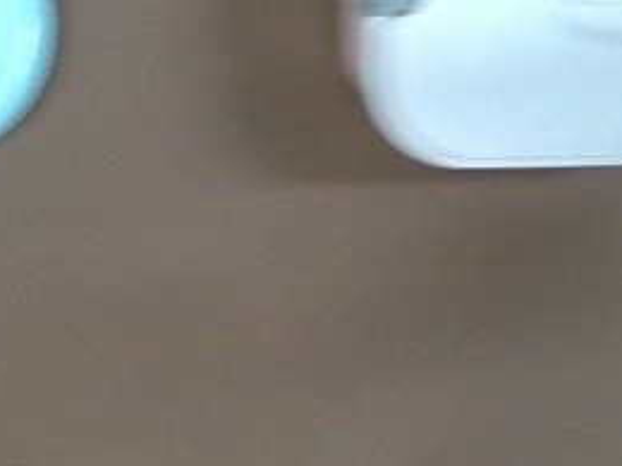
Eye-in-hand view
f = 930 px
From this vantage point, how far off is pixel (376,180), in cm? 68.6 centimetres
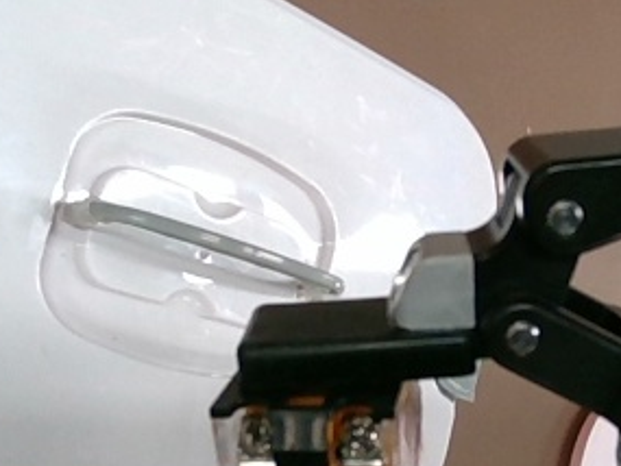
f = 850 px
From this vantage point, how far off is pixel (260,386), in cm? 14.0 centimetres
